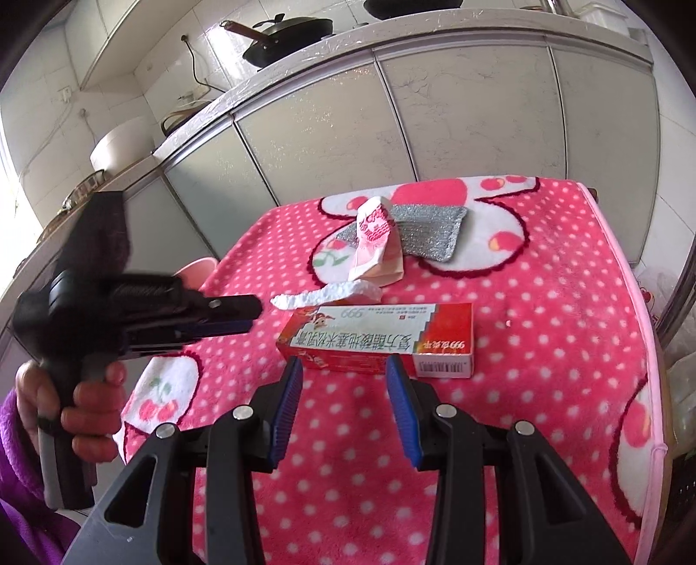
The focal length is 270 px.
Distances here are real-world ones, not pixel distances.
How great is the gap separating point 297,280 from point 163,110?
1451mm

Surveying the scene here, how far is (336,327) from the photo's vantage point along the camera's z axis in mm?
178

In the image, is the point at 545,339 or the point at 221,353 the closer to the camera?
the point at 545,339

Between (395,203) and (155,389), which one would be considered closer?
(155,389)

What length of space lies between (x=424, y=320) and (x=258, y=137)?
2.129 feet

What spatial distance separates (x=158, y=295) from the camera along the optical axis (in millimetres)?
105

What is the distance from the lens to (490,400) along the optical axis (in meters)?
0.125

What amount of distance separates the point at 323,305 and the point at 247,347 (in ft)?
0.296

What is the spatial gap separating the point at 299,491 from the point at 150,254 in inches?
33.12

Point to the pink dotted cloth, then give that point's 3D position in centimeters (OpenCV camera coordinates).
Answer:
(544, 330), at (12.9, 2.3, 13.8)

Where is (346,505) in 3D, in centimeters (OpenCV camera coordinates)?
(0.0, 11.2, 11.1)

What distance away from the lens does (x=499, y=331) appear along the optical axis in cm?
15.4

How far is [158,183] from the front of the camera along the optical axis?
68.2 centimetres

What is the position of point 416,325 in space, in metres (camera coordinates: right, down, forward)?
(0.041, 0.018, 0.154)

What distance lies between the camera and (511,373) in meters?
0.130

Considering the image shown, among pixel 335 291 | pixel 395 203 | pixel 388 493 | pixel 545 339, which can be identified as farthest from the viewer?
pixel 395 203

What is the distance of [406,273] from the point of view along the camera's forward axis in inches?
8.96

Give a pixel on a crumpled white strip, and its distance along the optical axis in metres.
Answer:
(326,296), 0.203 metres

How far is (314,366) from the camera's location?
186mm
